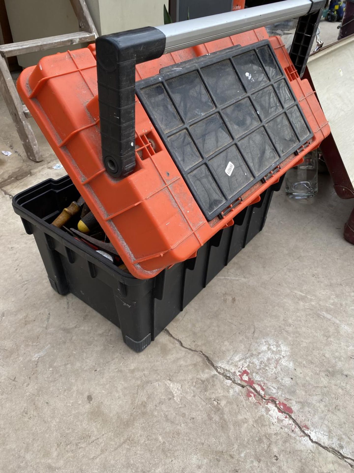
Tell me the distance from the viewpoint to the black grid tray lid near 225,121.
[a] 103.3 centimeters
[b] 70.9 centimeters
[b] 70.9 centimeters
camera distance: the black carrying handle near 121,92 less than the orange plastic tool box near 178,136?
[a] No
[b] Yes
[b] Yes
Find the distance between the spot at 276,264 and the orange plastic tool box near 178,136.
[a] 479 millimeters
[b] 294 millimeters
[a] 479 millimeters
